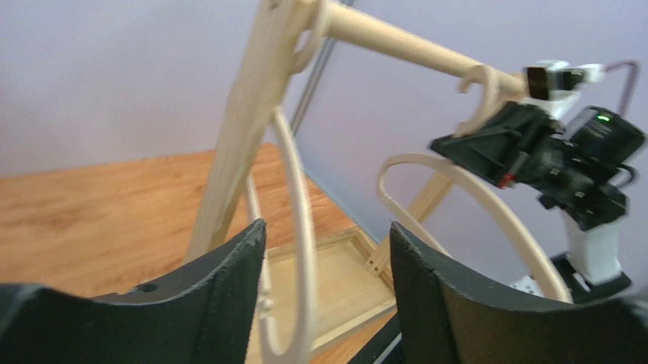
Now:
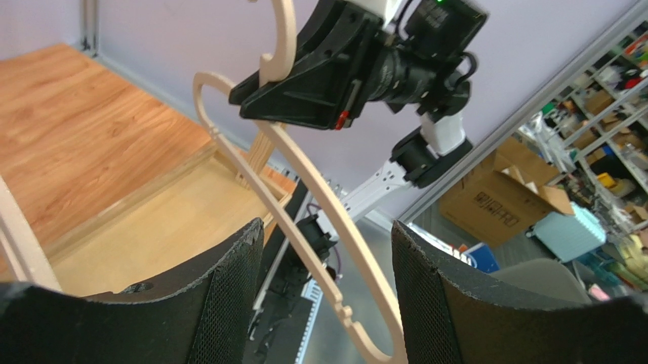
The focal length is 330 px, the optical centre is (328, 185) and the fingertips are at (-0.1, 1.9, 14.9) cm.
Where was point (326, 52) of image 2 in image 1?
[504, 127]
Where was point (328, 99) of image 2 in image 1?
[498, 161]
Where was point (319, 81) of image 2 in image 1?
[494, 147]
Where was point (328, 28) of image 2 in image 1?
[507, 116]
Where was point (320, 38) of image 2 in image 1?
[499, 121]
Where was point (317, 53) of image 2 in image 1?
[496, 127]
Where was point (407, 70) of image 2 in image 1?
[565, 165]
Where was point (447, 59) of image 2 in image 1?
[606, 166]
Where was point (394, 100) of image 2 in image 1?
[547, 191]
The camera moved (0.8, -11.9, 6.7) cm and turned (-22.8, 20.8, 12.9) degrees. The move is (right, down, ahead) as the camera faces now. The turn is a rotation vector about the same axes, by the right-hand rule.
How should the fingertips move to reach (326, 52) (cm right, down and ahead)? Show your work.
Match in image 1: (504, 127)
Lens distortion: small
Corrected for the turn = (504, 127) rotated by (22.8, -20.8, -12.9) degrees = (354, -40)
Shift in y = -40 - 52 = -92 px
Pixels from centre = -40 - 185 = -225 px
Depth = (focal length * move down - pixels from centre * move ahead) / shift = (330 * (-11.9) - (-225) * 6.7) / (-92) = (-3927 - (-1507.5)) / (-92) = -2419.5 / (-92) = 26.3 cm
Right of the camera = (x - centre x) * depth / focal length = (326 - 328) * 26.3 / 330 = -0.2 cm
Down from the camera = (y - centre y) * depth / focal length = (52 - 185) * 26.3 / 330 = -10.6 cm
From the fingertips = (right, down, depth) - fingertips = (-0.2, -10.6, 26.3) - (-0.1, 1.9, 14.9) = (-0.1, -12.5, 11.4) cm
Between the fingers? no
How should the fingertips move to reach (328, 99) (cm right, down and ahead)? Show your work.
Match in image 1: (498, 161)
Lens distortion: small
Corrected for the turn = (498, 161) rotated by (22.8, -20.8, -12.9) degrees = (352, 1)
Shift in y = 1 - 99 = -98 px
Pixels from centre = 1 - 185 = -184 px
Depth = (focal length * move down - pixels from centre * move ahead) / shift = (330 * (-11.9) - (-184) * 6.7) / (-98) = (-3927 - (-1232.8)) / (-98) = -2694.2 / (-98) = 27.5 cm
Right of the camera = (x - centre x) * depth / focal length = (328 - 328) * 27.5 / 330 = 0.0 cm
Down from the camera = (y - centre y) * depth / focal length = (99 - 185) * 27.5 / 330 = -7.2 cm
From the fingertips = (right, down, depth) - fingertips = (0.0, -7.2, 27.5) - (-0.1, 1.9, 14.9) = (0.1, -9.1, 12.6) cm
Between the fingers? no
